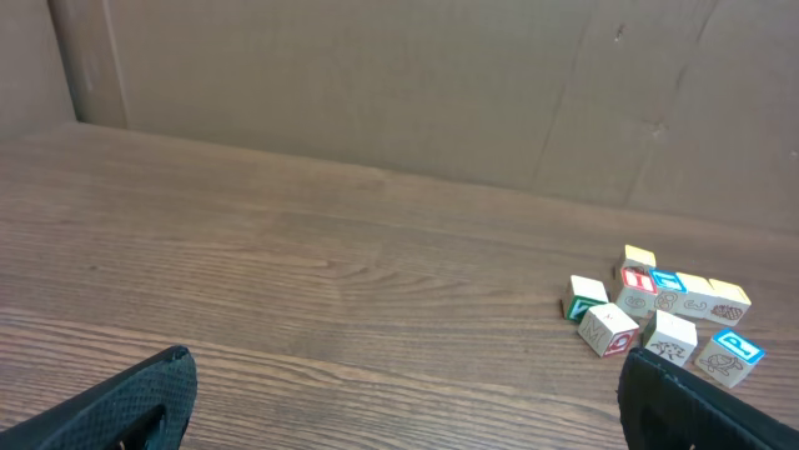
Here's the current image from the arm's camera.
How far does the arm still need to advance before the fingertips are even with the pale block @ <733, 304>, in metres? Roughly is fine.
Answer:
0.25 m
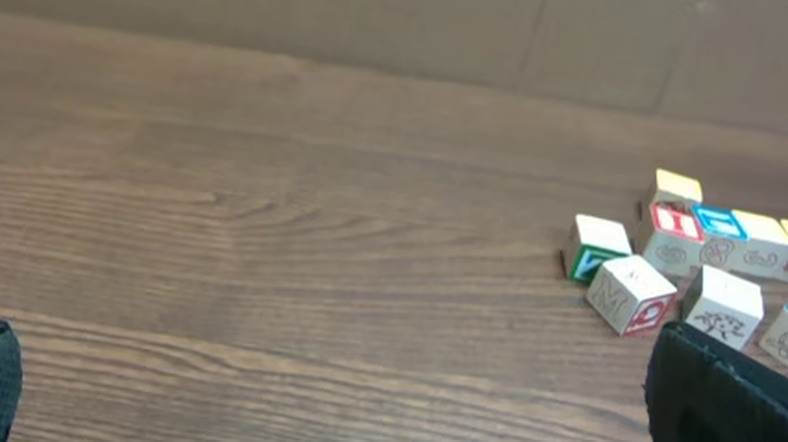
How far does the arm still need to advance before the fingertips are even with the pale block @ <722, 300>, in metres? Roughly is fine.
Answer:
0.19 m
